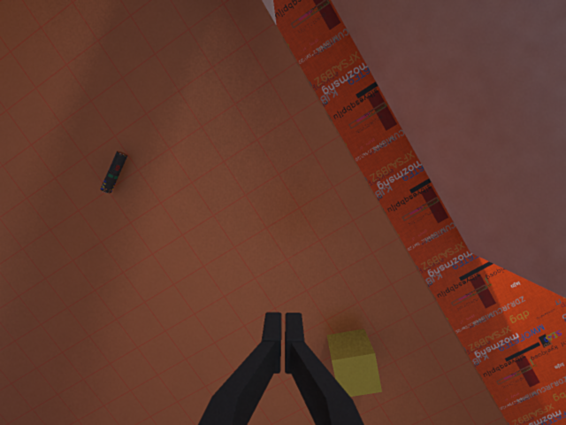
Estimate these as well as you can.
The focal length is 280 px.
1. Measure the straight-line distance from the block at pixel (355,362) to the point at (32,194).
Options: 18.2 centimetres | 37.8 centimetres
37.8 centimetres
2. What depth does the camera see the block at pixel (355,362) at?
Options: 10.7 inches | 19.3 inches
10.7 inches
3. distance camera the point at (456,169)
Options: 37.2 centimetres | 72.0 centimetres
72.0 centimetres
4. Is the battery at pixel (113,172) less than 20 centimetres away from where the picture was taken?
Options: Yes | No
No
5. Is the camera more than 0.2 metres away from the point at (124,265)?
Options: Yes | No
Yes
